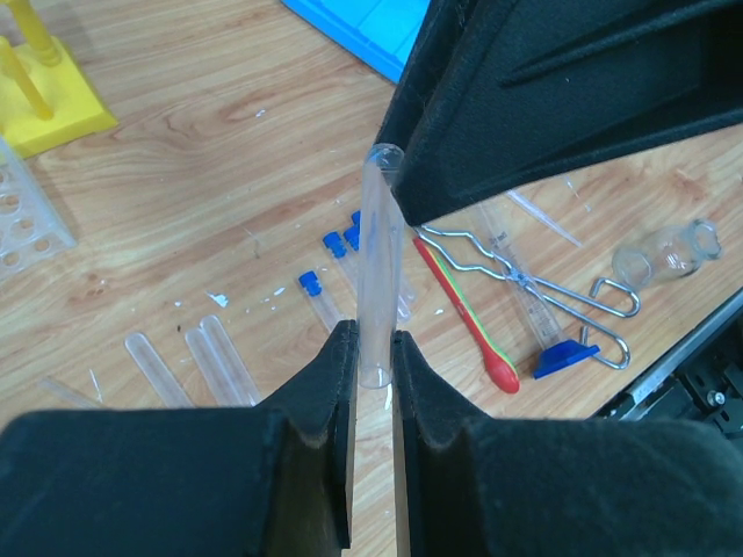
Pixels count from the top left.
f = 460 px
The small flask @ (x=675, y=250) is roughly four centimetres across.
The range from the camera to the test tube @ (x=383, y=225) is fourteen centimetres.
The length of the test tube @ (x=383, y=225) is about eight centimetres.
The small flask @ (x=675, y=250) and the yellow holed tube rack @ (x=50, y=105) sit about forty-nine centimetres from each other.
